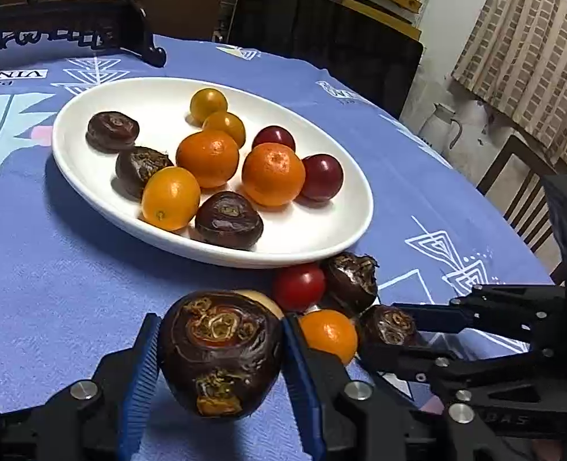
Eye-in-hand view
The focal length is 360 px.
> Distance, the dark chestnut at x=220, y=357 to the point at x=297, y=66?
736mm
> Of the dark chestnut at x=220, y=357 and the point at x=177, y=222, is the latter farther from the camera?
yes
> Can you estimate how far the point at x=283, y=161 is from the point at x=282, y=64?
533mm
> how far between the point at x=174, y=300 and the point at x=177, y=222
43mm
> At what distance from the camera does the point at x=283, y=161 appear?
248mm
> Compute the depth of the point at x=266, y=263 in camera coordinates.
182mm
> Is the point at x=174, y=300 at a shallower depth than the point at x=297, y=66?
yes
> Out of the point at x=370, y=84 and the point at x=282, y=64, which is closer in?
the point at x=282, y=64
